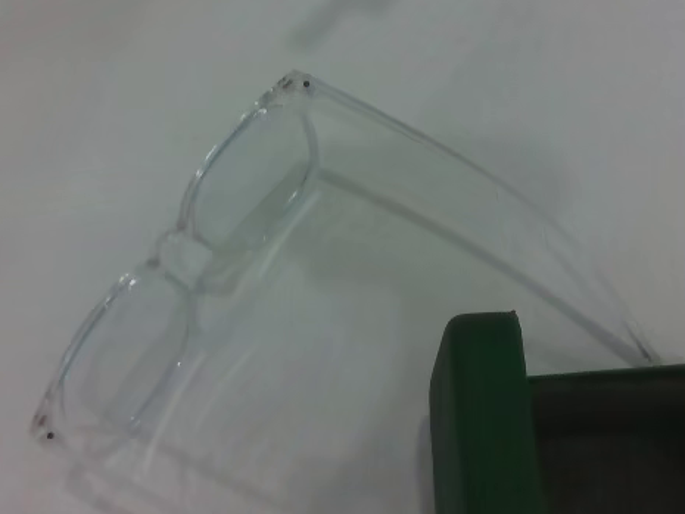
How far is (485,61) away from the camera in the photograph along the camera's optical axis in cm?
43.0

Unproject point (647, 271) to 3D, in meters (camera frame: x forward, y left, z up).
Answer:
(0.386, -0.127, -0.006)

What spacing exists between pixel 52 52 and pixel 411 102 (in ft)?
0.631

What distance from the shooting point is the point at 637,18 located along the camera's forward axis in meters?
0.425

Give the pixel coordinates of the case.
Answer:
[483, 449]

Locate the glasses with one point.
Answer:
(205, 286)

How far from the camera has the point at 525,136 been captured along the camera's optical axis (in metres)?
0.415

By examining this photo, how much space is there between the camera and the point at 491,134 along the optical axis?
0.418 meters

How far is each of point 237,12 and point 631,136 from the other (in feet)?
0.656

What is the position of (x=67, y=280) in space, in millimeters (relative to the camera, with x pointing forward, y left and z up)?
(419, 130, -11)

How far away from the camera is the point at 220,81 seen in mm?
443

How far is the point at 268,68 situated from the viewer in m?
0.444

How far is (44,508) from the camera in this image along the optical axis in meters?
0.394

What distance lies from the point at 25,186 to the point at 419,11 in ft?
0.699

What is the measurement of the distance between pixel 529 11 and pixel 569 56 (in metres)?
0.032

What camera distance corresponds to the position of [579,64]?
42.2 centimetres
